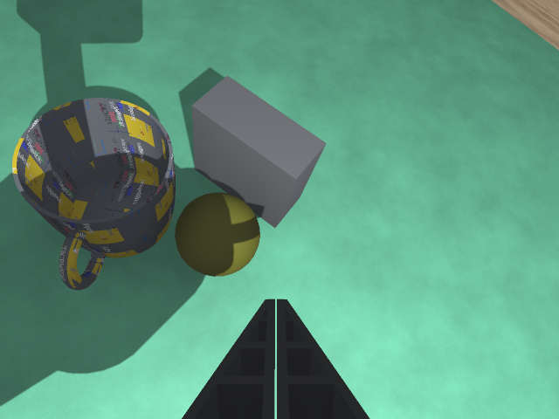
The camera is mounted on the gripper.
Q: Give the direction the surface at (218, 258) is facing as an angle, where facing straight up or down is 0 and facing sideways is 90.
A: 54 degrees
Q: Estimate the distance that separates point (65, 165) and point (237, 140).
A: 14.1 centimetres
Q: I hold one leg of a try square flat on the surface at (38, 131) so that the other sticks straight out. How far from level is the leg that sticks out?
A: 0 degrees
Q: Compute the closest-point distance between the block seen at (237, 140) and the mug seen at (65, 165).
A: 2.7 centimetres
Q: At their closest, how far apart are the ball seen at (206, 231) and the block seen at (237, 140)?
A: 1.5 centimetres
